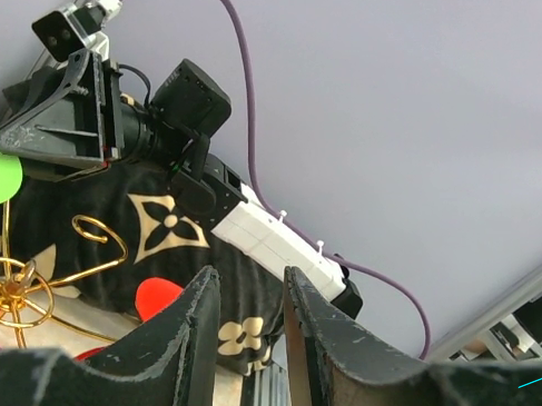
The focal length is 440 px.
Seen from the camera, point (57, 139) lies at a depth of 13.1 in.
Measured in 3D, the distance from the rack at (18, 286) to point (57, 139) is 4.9 in.
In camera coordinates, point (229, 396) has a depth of 33.4 in.
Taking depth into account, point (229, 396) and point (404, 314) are 17.0 in apart.
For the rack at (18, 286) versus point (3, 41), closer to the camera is the rack at (18, 286).
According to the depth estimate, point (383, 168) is 34.2 in from the camera.
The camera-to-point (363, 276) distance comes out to 37.7 in.
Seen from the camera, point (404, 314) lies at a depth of 39.0 in.
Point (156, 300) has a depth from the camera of 13.3 in.
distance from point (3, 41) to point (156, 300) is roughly 21.8 in
